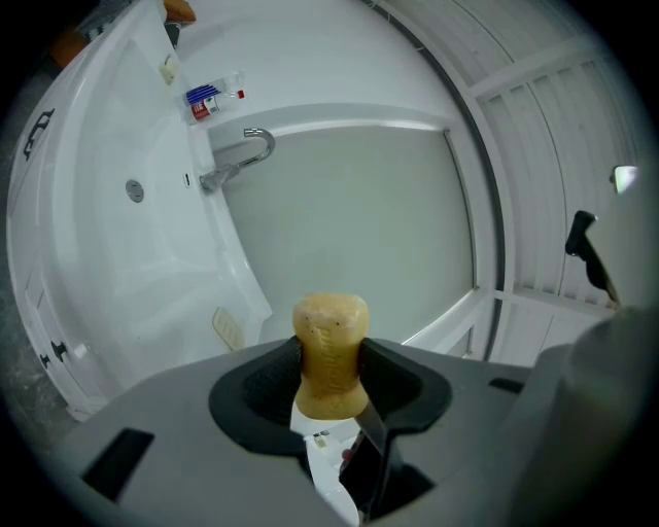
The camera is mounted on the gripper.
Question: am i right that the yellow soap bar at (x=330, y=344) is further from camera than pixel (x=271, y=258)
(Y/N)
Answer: N

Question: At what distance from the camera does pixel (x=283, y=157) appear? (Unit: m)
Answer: 0.648

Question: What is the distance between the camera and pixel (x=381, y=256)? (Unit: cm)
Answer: 89.3

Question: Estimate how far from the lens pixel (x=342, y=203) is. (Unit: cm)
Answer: 77.1

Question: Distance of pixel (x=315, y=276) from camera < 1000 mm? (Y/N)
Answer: Y

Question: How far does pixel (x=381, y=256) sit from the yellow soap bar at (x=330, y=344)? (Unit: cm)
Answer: 86.8

